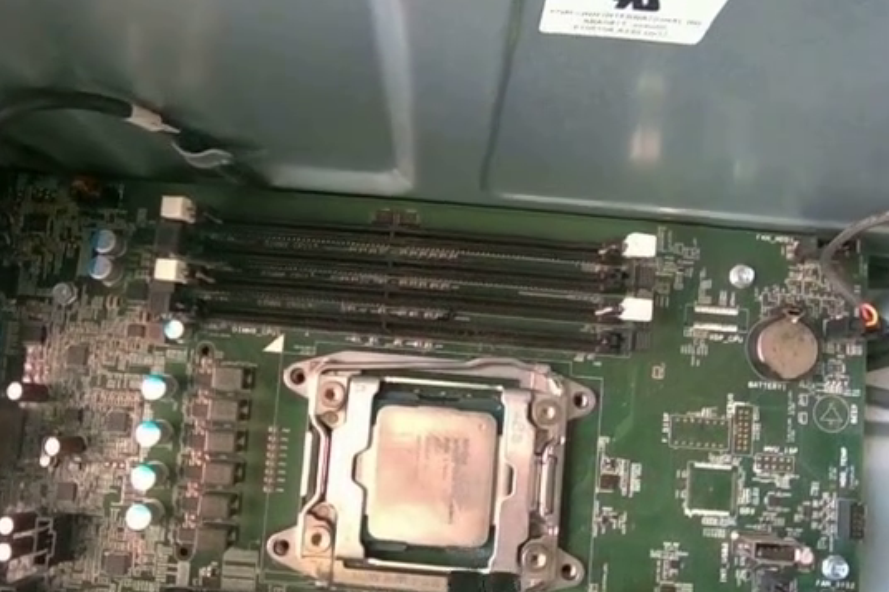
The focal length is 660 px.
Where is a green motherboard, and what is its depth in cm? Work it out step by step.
Pixel: (704, 516)
Edges: (24, 455), (861, 455)
Size in pixels = 861 - 24 = 837 px
Actual size ≈ 27.9 cm
Distance = focal length * actual size / size in pixels = 660 * 27.9 / 837 = 22.0 cm
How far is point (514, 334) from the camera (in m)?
0.218
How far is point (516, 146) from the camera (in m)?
0.179
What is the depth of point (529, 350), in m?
0.220
